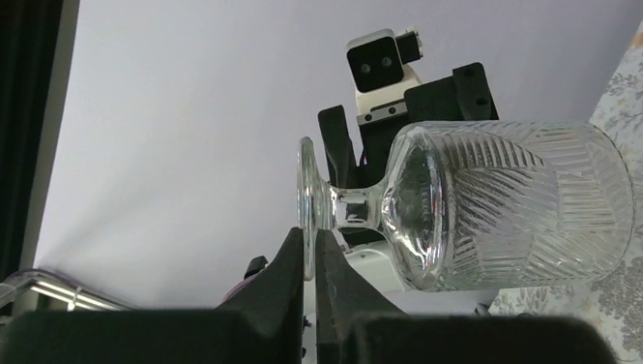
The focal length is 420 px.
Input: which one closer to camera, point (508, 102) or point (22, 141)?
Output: point (508, 102)
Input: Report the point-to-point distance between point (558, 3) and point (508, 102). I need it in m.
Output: 0.174
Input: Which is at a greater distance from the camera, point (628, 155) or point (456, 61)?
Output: point (456, 61)
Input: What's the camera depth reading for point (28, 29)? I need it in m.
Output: 2.039
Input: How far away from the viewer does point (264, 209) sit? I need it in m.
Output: 0.837
